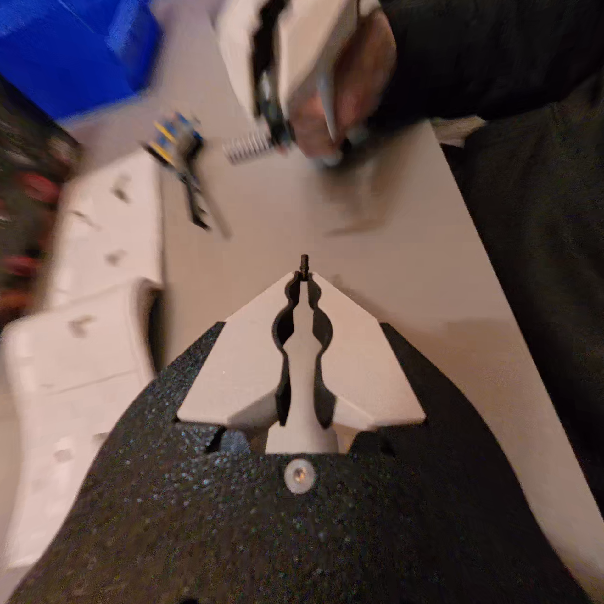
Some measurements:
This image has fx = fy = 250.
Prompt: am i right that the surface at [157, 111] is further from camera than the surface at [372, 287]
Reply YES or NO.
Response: YES

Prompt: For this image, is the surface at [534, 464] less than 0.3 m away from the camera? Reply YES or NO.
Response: YES

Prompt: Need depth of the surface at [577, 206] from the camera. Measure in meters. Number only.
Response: 0.158

